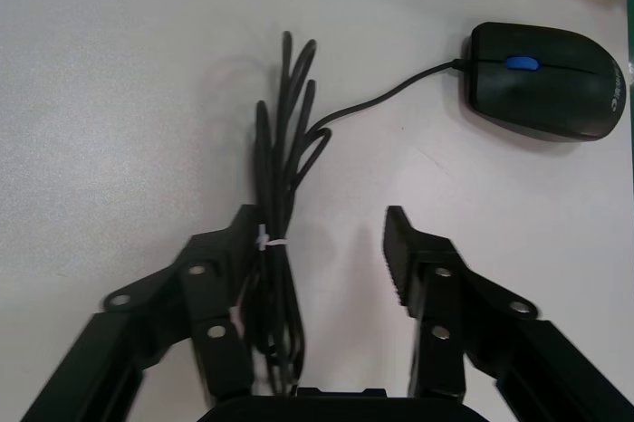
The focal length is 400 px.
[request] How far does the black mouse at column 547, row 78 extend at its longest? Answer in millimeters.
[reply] 90 mm
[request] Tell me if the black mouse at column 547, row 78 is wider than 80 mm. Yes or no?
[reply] no
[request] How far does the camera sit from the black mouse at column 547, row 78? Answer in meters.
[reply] 0.204 m
